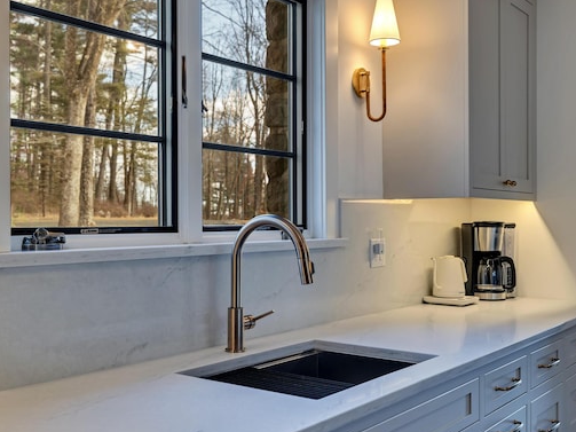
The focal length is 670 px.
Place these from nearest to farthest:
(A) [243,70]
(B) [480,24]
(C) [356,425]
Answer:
(C) [356,425] → (A) [243,70] → (B) [480,24]

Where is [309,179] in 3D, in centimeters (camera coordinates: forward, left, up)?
(248, -8, 13)

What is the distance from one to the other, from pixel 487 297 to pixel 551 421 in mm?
771

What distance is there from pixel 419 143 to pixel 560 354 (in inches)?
37.6

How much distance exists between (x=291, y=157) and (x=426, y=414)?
1.14m

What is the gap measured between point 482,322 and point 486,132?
2.59ft

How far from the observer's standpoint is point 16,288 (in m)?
1.47

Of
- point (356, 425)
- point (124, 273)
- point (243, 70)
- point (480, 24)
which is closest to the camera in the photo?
point (356, 425)

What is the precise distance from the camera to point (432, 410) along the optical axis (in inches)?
64.6

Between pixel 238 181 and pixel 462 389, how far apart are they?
958 mm

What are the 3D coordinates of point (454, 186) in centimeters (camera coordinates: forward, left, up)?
(263, -64, 12)

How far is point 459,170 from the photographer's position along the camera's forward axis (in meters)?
2.62

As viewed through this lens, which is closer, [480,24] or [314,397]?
[314,397]

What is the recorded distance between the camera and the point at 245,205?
2.27m

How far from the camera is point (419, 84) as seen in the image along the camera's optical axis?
274cm

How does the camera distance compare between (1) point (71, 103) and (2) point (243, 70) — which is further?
(2) point (243, 70)

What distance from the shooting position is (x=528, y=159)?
3.11 metres

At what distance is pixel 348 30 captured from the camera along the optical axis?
2.62m

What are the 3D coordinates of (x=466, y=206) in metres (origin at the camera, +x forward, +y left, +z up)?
(3.39, -0.89, 0.05)

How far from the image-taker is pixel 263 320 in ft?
7.04

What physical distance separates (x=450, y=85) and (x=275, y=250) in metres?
1.04

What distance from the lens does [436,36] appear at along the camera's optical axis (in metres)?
2.69

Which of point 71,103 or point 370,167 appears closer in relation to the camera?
point 71,103
